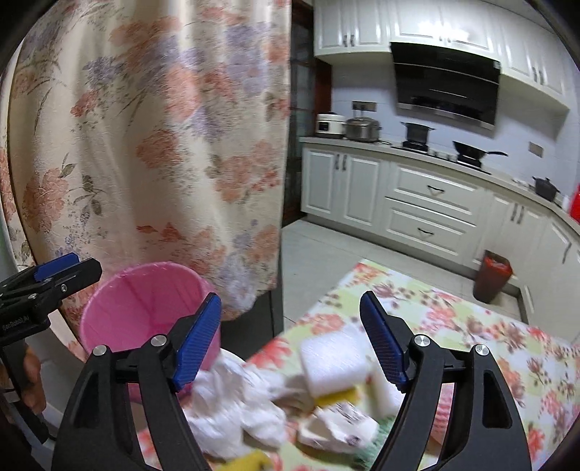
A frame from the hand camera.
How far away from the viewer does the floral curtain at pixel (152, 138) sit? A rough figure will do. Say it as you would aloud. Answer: Twenty-nine centimetres.
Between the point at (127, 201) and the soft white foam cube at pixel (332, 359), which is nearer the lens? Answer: The soft white foam cube at pixel (332, 359).
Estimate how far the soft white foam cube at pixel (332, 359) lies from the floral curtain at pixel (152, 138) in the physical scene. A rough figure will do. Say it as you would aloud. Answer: Forty-one centimetres.
